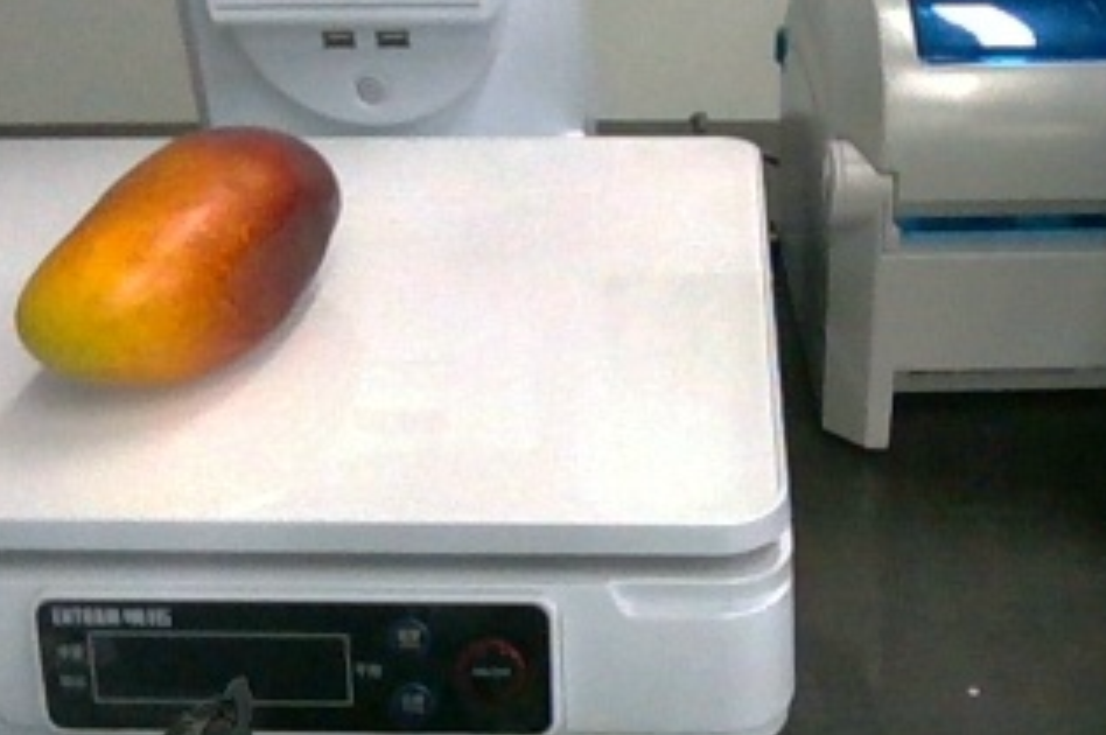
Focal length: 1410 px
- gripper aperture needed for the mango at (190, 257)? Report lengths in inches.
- 2.3 inches
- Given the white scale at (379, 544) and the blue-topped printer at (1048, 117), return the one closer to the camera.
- the white scale
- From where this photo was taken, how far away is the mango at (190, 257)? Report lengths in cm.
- 38.5 centimetres
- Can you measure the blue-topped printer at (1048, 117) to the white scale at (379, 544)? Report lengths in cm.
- 27.1 centimetres
